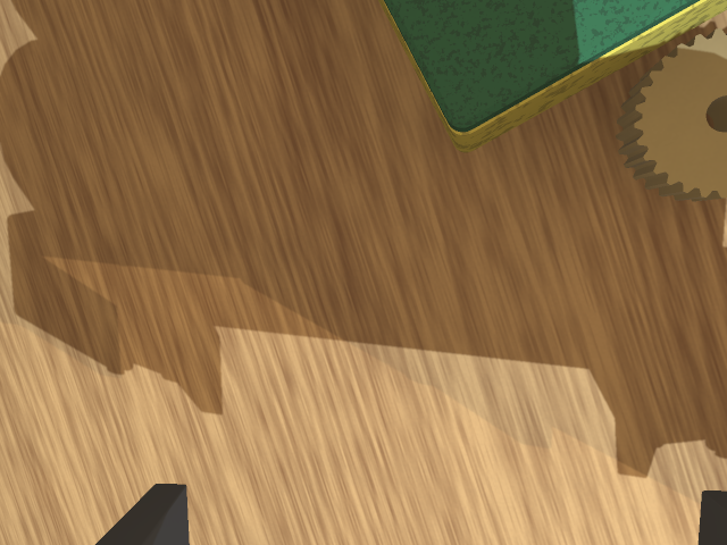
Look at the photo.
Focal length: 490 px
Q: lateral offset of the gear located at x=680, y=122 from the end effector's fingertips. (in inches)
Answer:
1.8 inches right.
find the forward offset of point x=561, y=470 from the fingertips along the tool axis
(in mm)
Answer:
30 millimetres.
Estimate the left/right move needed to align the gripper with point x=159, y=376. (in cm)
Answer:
7.1 centimetres left.
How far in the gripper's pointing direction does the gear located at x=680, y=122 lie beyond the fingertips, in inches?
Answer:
0.6 inches.
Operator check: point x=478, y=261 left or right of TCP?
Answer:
Right.
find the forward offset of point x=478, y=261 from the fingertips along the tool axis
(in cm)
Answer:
3.4 centimetres.
